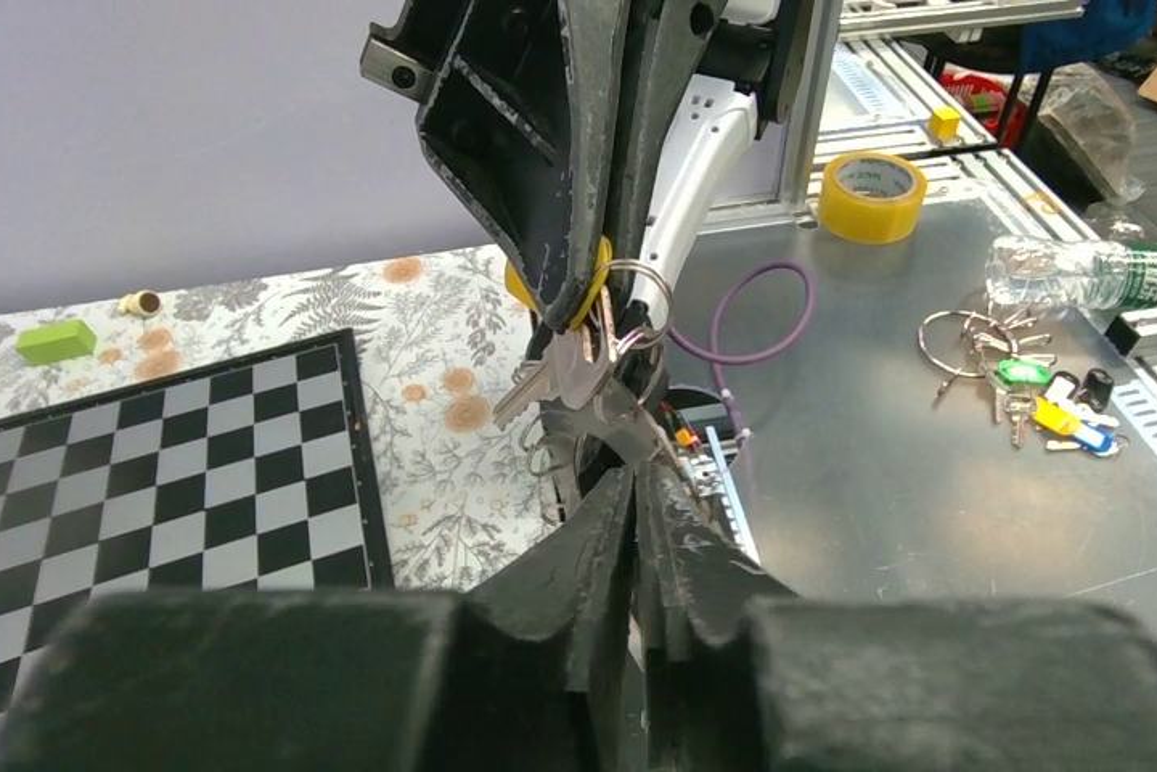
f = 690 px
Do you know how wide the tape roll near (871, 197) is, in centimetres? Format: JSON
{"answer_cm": 10.0}
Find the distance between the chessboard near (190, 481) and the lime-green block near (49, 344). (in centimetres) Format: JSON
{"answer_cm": 26.0}
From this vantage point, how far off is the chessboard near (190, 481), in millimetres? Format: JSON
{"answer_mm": 519}
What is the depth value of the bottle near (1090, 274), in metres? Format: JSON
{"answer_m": 0.622}
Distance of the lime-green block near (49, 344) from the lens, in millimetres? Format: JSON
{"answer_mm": 632}
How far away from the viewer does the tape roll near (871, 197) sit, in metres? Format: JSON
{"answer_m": 0.744}
